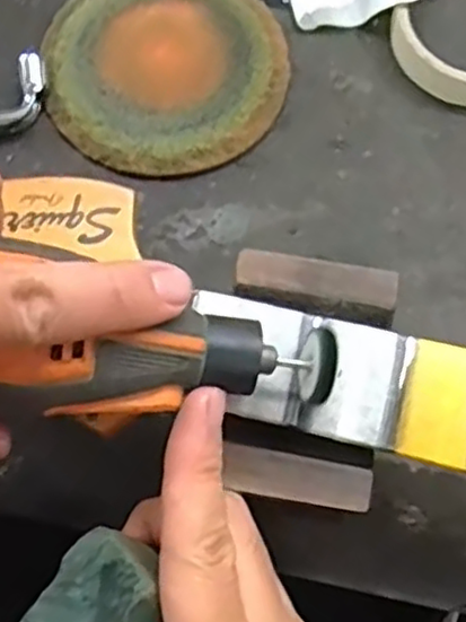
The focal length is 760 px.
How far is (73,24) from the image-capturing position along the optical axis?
39.1 centimetres

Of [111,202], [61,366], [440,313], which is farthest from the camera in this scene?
[440,313]

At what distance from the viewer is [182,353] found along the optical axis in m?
0.234

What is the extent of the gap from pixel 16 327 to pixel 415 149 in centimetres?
24.5

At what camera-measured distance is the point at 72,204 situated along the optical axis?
0.299 meters

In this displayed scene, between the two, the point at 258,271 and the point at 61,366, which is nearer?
the point at 61,366

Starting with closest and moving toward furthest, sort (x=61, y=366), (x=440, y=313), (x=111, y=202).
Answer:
(x=61, y=366) → (x=111, y=202) → (x=440, y=313)

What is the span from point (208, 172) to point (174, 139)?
0.072 ft

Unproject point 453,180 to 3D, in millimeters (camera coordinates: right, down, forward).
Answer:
(106, -63, 370)

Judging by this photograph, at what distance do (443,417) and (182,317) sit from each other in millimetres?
100

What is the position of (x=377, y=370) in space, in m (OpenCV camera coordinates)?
(0.051, 0.021, 0.267)

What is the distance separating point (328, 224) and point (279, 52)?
0.307ft

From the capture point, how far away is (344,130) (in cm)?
38.0

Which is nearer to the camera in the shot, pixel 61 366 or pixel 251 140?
pixel 61 366

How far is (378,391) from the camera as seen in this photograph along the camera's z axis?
0.869 feet

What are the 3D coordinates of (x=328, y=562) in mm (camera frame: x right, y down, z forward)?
(41, 107, 314)

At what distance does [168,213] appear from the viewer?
0.366 meters

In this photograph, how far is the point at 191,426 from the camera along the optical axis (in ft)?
0.770

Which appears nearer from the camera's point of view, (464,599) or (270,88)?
(464,599)

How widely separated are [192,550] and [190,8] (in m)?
0.279

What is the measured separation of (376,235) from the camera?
364 millimetres

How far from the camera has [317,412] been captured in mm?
262

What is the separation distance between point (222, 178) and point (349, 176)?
0.061m
